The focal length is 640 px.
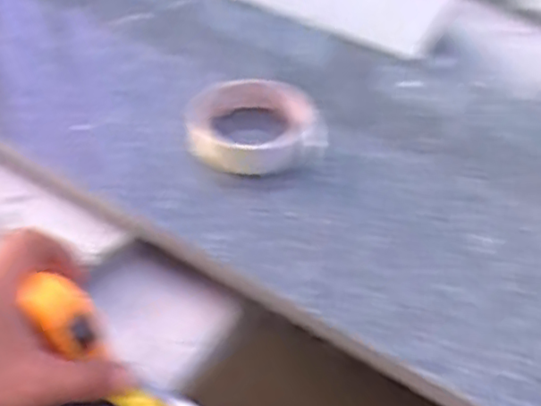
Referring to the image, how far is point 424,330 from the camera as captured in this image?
366 mm

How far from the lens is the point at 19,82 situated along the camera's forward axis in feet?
1.693

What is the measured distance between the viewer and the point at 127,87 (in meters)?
0.515

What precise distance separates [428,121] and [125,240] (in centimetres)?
24.5

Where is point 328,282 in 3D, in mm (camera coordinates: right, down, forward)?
(36, 49, 392)

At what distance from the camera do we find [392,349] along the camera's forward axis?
0.355 meters

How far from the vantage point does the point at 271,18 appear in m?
0.587

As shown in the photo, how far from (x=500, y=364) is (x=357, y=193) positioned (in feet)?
0.483

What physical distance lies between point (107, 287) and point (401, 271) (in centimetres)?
19.3

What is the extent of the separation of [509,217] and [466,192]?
0.111ft

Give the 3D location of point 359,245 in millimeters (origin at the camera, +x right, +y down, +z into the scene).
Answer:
(57, 27, 412)

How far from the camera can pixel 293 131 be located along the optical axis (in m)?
0.454

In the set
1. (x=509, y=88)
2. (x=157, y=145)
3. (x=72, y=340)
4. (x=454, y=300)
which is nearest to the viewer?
(x=72, y=340)

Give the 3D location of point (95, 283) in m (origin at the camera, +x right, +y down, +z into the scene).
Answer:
(-0.118, 0.054, 0.428)

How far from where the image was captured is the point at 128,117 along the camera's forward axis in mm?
491

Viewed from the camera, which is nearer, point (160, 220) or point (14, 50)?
point (160, 220)

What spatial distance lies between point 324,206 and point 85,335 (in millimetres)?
178

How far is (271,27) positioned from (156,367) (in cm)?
32.7

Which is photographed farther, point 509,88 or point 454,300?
point 509,88

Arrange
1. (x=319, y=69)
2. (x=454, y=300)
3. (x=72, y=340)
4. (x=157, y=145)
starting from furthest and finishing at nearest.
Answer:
(x=319, y=69) > (x=157, y=145) > (x=454, y=300) > (x=72, y=340)

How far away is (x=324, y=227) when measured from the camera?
42.1 centimetres

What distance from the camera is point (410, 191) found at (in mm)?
444

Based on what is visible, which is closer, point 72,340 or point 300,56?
point 72,340
